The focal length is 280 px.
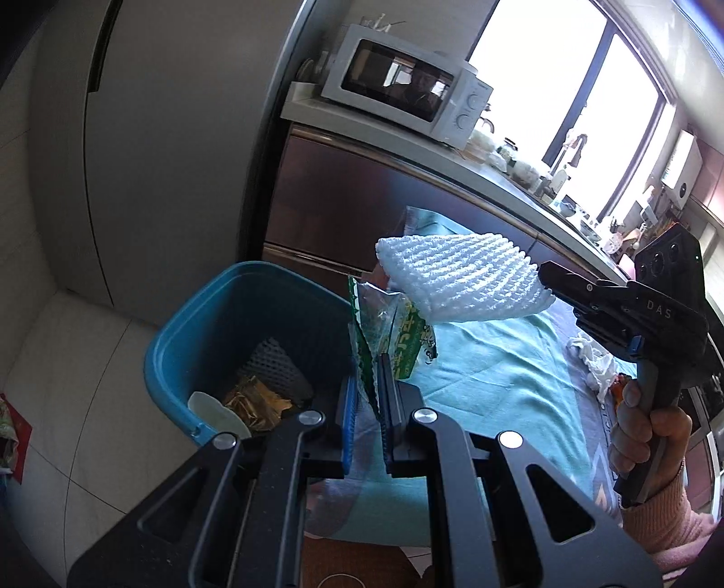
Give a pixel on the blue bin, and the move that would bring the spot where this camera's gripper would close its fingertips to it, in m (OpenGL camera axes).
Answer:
(213, 344), offset (-0.172, -0.025, -0.151)

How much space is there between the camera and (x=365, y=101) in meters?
0.634

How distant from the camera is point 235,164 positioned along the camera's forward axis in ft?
1.532

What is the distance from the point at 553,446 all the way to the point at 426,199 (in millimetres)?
575

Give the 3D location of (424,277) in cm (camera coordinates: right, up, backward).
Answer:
(3.1, 0.8, -14.2)

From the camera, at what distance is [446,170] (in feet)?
1.909

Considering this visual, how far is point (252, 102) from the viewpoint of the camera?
388 mm

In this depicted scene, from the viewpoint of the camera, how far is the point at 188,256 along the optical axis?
601mm

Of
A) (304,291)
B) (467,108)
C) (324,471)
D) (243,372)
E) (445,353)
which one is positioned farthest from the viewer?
(467,108)

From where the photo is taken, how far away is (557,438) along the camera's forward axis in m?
0.198

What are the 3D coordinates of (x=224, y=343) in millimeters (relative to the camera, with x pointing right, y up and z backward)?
(-171, -62, -305)

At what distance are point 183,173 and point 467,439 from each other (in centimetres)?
64.2

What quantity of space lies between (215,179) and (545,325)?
651 mm

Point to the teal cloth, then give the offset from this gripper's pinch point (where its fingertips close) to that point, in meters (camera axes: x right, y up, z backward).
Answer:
(488, 362), offset (0.117, -0.032, -0.110)

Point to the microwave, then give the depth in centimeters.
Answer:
[406, 86], 60.3 centimeters

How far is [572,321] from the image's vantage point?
0.407 metres

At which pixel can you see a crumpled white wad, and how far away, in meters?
(593, 362), 0.299 meters

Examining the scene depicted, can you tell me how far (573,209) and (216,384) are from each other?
1.666m

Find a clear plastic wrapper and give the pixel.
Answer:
(394, 334)

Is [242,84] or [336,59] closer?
[242,84]

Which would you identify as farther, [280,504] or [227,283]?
[227,283]

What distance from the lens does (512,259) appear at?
17.0 centimetres
